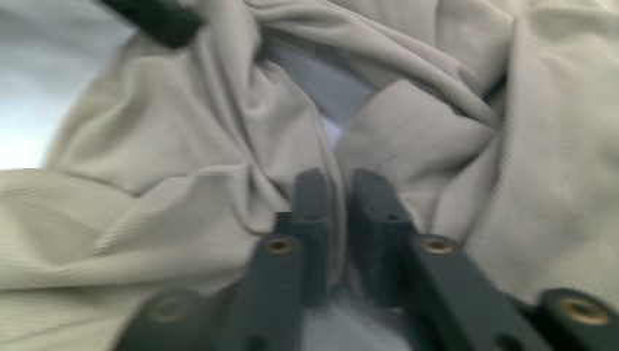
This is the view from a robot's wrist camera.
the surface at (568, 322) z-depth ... 0.050m
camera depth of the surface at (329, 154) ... 0.106m
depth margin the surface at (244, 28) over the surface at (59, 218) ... 0.029m
